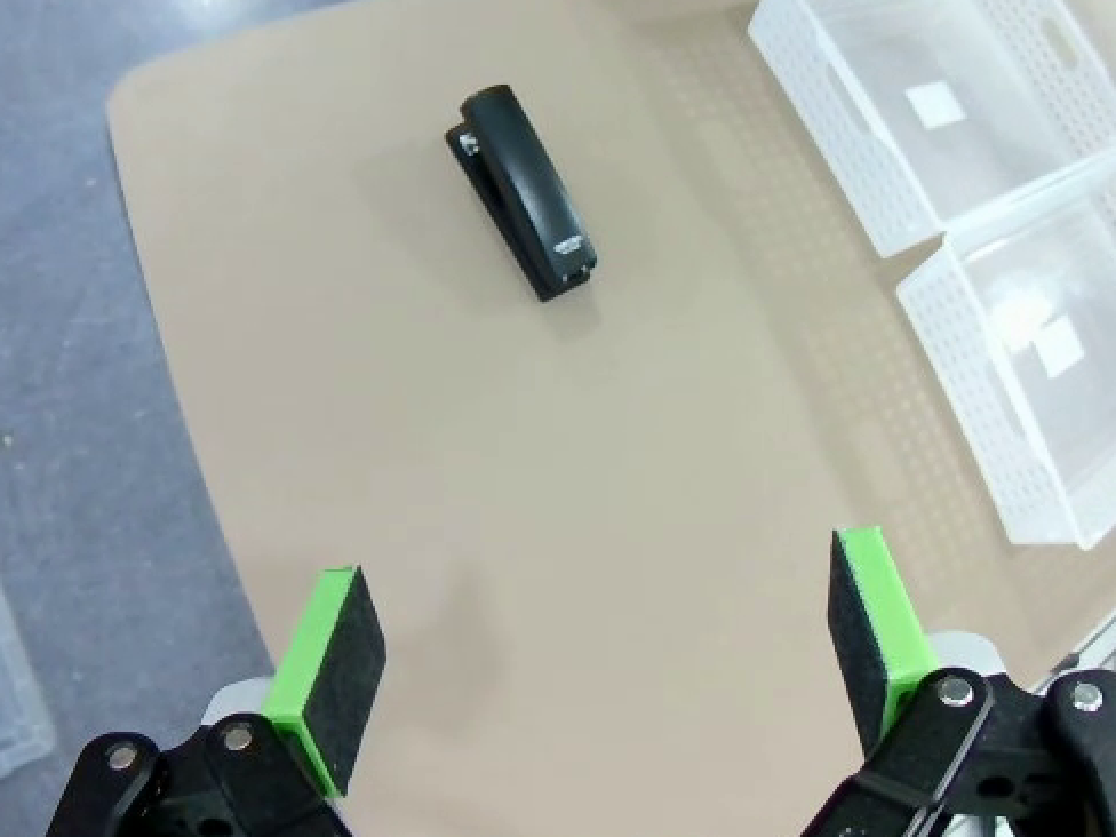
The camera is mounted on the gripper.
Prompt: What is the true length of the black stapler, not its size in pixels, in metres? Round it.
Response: 0.12 meters.

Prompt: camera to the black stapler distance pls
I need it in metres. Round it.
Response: 0.44 meters.

